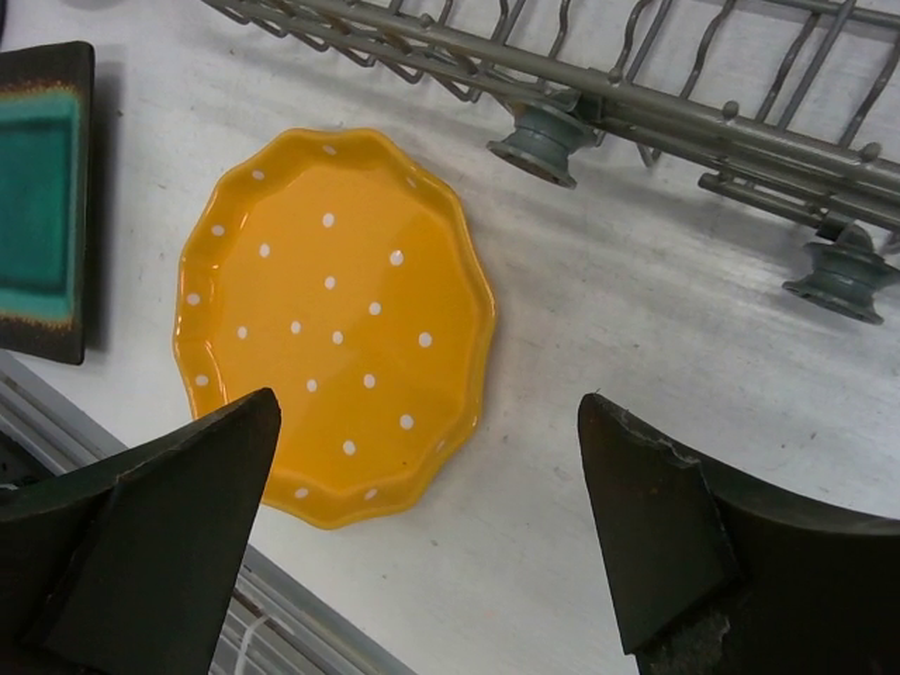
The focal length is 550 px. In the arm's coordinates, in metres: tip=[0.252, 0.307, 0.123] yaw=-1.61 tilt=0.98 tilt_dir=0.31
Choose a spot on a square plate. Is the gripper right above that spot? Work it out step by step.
Square plate: at (44, 183)
Where the gripper would land: (546, 385)
Offset right in the image ≈ -0.359 m
Offset up in the image ≈ 0.132 m
Image right, in the arm's axes = (cos(yaw), sin(yaw)) = (cos(-1.61), sin(-1.61)) = (-0.039, -0.999)
Image up, in the arm's axes = (-sin(yaw), cos(yaw)) = (0.999, -0.039)
Move = offset right × image right + offset up × image up = -0.359 × (-0.039, -0.999) + 0.132 × (0.999, -0.039) = (0.146, 0.353) m
Goal = tip + move = (0.252, 0.307) + (0.146, 0.353) = (0.398, 0.660) m
Length of the move = √(0.146² + 0.353²) = 0.382 m
Lined up (within 0.02 m)? 0.382 ≥ 0.02, so no
